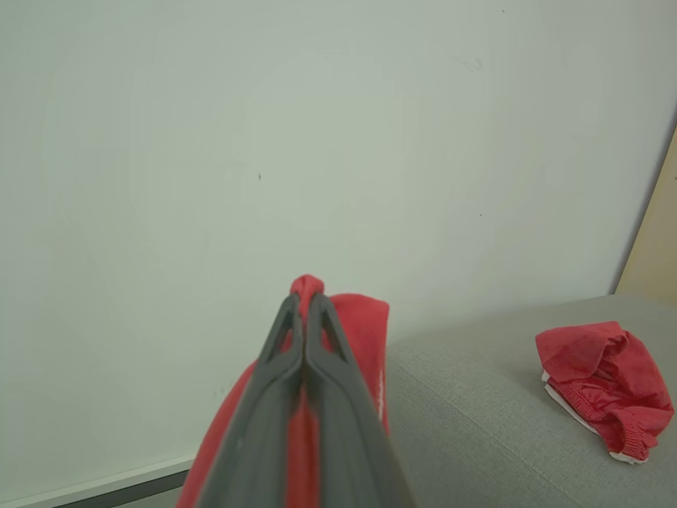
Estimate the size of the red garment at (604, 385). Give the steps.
Physical size ≈ 11.8 cm
Opposite edges: (576, 411), (645, 349)
Apparent size = √((645 − 576)² + (411 − 349)²) = 93 px
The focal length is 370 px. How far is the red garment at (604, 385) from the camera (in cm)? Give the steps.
Depth = focal length × physical size ÷ apparent size = 370 × 11.8 ÷ 93 = 46.9 cm
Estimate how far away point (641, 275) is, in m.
1.124
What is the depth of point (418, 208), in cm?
78.3
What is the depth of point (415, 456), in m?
0.577
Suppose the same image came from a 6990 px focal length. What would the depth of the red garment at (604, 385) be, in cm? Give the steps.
Depth = focal length × physical size ÷ apparent size = 6990 × 11.8 ÷ 93 = 886.9 cm
